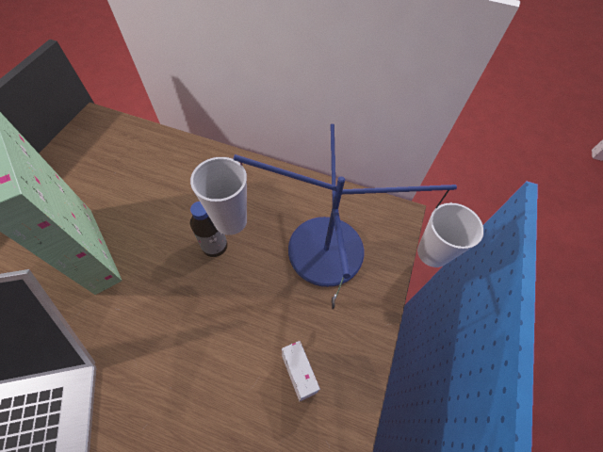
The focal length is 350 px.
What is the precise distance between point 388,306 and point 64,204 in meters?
0.59

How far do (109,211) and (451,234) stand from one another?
2.281 ft

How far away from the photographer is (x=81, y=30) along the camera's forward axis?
85.88 inches

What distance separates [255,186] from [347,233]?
235mm

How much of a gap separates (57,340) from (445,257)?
63.0 cm

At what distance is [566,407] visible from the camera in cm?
120.7

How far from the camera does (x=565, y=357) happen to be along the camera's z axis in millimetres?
1290

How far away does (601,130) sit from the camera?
6.217 feet

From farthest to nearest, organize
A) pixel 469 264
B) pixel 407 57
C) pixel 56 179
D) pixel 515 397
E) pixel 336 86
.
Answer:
1. pixel 336 86
2. pixel 469 264
3. pixel 407 57
4. pixel 56 179
5. pixel 515 397

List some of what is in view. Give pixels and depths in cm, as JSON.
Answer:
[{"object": "bottle", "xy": [206, 232], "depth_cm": 61.3}, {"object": "box", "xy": [300, 371], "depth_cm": 52.3}, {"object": "cup", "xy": [222, 185], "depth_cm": 51.8}]

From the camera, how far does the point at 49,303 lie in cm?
49.0

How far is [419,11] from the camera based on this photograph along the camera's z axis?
2.154 feet

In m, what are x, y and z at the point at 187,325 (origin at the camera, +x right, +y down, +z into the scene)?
(-0.208, 0.181, 0.630)

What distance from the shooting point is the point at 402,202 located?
2.561 ft

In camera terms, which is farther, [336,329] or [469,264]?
[469,264]

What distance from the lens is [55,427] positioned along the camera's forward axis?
535 millimetres

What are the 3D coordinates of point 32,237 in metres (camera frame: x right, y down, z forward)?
(-0.366, 0.016, 0.472)
